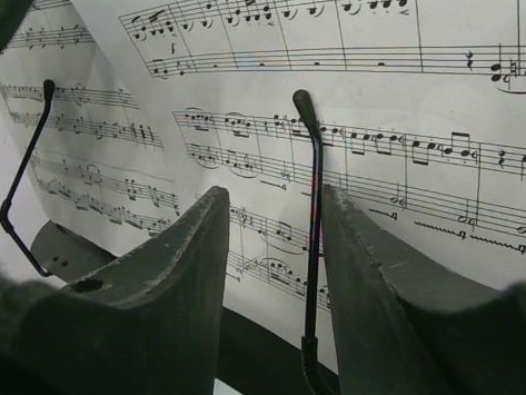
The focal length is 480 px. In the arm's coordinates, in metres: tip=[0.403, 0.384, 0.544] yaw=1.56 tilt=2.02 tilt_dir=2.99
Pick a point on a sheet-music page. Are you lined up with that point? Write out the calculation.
Sheet-music page: pixel (493, 11)
Going straight down, the gripper lands at: (322, 335)
Error right in the picture: about 0.064 m
Error up in the picture: about -0.019 m (as if seen from straight overhead; perspective puts the point's pixel above the landing spot)
Picture right, in the arm's axes = (cos(yaw), sin(yaw)) = (cos(1.56), sin(1.56)) = (0.011, 1.000)
Picture up, in the arm's axes = (-sin(yaw), cos(yaw)) = (-1.000, 0.011)
Move = error right * picture right + error up * picture up = 0.064 * (0.011, 1.000) + (-0.019) * (-1.000, 0.011) = (0.020, 0.064) m
Goal = tip + move = (0.403, 0.384) + (0.020, 0.064) = (0.423, 0.448) m
Length of the move = sqrt(0.020^2 + 0.064^2) = 0.067 m
Lined up (within 0.02 m)? 0.067 >= 0.02, so no
